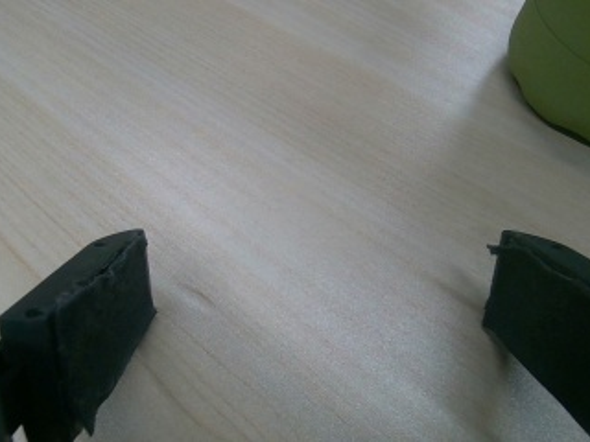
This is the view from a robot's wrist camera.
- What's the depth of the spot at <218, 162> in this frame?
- 12 centimetres
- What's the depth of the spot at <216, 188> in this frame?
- 12 centimetres
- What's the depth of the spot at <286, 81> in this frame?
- 14 centimetres
